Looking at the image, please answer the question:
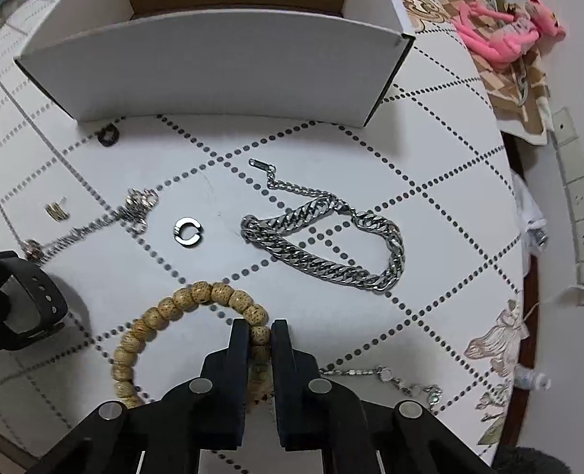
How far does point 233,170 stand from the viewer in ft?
0.467

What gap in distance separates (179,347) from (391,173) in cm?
13.9

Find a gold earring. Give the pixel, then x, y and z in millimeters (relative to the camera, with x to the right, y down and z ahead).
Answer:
(56,211), at (-133, -17, 128)

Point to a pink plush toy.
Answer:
[505,32]

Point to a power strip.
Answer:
(581, 201)

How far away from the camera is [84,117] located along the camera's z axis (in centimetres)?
13.9

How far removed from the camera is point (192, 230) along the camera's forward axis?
134mm

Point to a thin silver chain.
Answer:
(385,378)

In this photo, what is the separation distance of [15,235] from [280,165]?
16.9 centimetres

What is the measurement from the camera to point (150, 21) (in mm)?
82

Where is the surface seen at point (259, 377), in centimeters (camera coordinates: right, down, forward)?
(-1.4, 6.3, 12.2)

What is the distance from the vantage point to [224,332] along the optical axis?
0.125 metres

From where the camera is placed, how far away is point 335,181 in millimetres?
146

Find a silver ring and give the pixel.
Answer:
(189,231)

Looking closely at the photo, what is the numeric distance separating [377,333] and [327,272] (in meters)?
0.039

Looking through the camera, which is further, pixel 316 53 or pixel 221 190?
pixel 221 190

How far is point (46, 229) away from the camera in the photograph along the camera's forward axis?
126 mm

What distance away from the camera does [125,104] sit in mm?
136

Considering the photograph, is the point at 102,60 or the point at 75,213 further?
the point at 75,213

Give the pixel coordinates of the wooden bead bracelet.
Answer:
(185, 304)

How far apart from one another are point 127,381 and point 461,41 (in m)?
0.354

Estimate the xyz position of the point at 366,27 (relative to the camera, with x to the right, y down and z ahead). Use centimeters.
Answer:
(2.9, -7.7, 8.6)

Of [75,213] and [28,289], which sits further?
[75,213]
